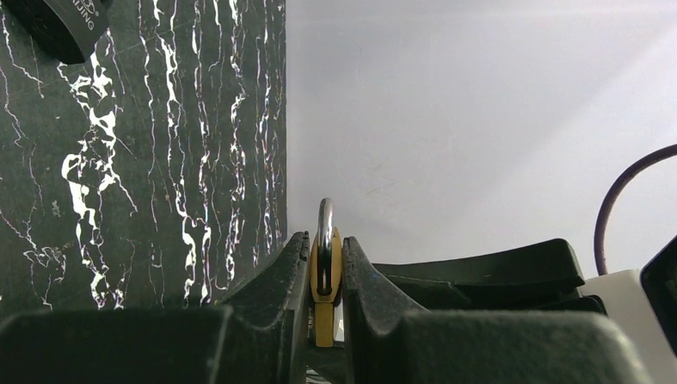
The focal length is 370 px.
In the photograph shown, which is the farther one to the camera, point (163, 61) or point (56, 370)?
point (163, 61)

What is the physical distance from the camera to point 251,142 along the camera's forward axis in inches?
24.34

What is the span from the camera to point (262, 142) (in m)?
0.670

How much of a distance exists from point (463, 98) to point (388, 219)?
0.942 feet

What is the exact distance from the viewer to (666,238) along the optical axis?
0.695 meters

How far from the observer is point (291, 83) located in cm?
80.1

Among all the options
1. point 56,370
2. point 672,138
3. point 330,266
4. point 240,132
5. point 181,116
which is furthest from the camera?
point 672,138

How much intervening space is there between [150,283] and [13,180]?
0.176 metres

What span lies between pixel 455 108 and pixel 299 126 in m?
0.324

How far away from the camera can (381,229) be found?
0.815m

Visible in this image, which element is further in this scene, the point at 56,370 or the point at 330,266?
the point at 330,266

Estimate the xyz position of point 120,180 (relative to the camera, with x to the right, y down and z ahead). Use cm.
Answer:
(-20.0, -1.1, 33.5)

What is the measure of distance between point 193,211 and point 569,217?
683 mm

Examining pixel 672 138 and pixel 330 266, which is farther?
pixel 672 138

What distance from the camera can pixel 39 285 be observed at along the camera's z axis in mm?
260

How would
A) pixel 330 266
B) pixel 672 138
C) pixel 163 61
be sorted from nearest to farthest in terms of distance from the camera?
pixel 330 266, pixel 163 61, pixel 672 138

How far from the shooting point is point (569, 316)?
34 millimetres

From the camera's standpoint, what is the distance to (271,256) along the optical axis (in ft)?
2.424

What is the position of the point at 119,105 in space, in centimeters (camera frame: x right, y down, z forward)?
(-19.7, -7.8, 32.9)

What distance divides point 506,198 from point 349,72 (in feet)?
1.336

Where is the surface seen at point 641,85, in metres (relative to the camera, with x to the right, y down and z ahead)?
(0.531, -0.186, 0.657)

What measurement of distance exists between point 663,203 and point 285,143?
0.727 m

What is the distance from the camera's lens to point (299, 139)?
2.678ft
